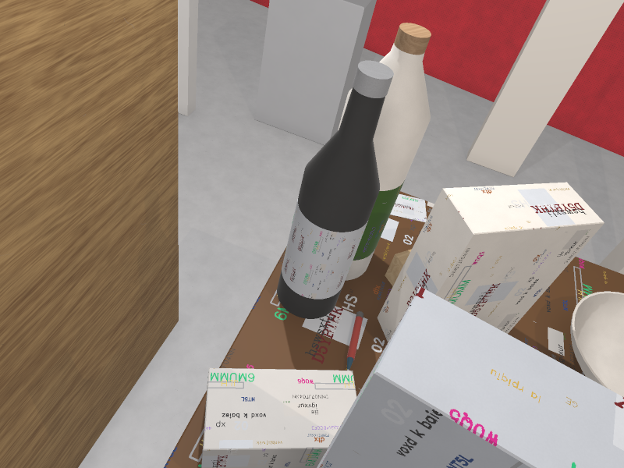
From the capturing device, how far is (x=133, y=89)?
68.9 centimetres

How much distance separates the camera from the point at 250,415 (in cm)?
41.4

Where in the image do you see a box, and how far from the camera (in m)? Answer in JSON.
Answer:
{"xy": [493, 250], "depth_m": 0.439}

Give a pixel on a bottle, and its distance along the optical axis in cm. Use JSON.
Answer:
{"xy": [335, 202], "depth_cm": 44.5}

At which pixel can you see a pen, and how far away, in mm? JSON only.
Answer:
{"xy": [354, 339], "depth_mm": 558}

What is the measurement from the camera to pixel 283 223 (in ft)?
5.360

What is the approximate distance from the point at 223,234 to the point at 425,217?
920mm

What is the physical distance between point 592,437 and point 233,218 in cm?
147.0

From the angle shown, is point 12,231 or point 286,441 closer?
point 286,441

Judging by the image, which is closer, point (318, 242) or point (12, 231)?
point (318, 242)

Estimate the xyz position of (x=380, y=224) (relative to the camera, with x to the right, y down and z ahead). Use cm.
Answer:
(8.0, -1.1, 56.8)

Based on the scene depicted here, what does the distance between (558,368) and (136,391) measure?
1.118m

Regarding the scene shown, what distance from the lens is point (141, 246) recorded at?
0.908m

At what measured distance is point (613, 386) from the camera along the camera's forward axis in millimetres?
590

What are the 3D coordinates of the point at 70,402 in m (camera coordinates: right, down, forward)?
(-0.432, 0.302, 0.868)

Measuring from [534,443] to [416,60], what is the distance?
0.355 meters

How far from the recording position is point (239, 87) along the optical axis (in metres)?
2.179

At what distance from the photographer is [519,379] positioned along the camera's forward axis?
7.96 inches

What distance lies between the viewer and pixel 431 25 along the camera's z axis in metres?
2.492

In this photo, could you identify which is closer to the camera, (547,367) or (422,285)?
(547,367)
